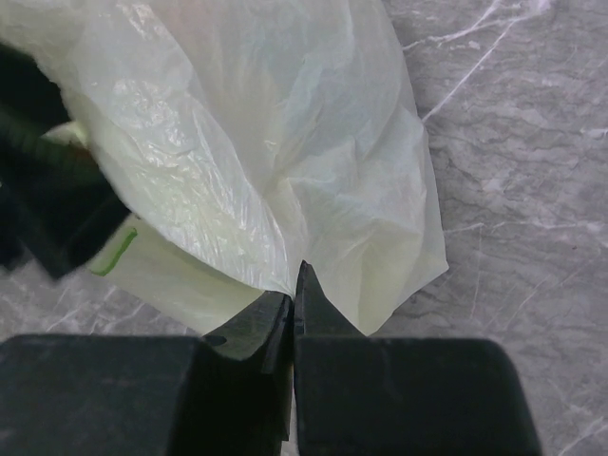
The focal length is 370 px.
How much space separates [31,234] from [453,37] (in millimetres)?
295

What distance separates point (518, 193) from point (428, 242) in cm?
7.7

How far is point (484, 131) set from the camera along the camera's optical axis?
27.2cm

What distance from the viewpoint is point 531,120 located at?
0.873 feet

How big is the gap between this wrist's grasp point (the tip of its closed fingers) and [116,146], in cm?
9.4

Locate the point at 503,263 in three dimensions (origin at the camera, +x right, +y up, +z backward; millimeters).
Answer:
(136, -27, -263)

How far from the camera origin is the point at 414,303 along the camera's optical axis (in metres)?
0.272

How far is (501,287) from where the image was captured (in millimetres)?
262

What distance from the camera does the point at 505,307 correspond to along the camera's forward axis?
26.1cm

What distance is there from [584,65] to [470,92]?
3.09 inches

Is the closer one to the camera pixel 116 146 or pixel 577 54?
pixel 116 146

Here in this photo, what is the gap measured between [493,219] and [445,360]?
0.263 meters

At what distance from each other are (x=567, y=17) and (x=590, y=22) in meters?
0.015

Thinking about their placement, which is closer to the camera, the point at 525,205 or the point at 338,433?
the point at 338,433

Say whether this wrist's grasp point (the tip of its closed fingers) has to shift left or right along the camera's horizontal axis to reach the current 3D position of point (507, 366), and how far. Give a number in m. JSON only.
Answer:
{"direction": "right", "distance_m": 0.023}

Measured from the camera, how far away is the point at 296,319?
0.295ft

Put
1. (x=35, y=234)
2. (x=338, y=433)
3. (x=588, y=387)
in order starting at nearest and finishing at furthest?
(x=338, y=433), (x=35, y=234), (x=588, y=387)

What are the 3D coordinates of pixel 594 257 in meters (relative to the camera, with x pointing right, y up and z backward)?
(0.193, -0.022, -0.252)

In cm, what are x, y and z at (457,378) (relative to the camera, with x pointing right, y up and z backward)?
(1.2, -1.3, -3.1)

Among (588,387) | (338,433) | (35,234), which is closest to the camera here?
(338,433)

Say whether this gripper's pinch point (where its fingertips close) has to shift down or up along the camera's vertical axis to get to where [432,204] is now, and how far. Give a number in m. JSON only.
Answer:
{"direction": "up", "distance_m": 0.033}

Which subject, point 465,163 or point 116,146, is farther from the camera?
point 465,163

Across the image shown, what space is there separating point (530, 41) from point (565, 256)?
0.157 m

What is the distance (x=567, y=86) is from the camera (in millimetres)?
263

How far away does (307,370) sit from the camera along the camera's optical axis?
32 mm

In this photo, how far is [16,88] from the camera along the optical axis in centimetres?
17.8

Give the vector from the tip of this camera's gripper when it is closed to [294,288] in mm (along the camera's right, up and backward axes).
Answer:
(0, -1, 34)
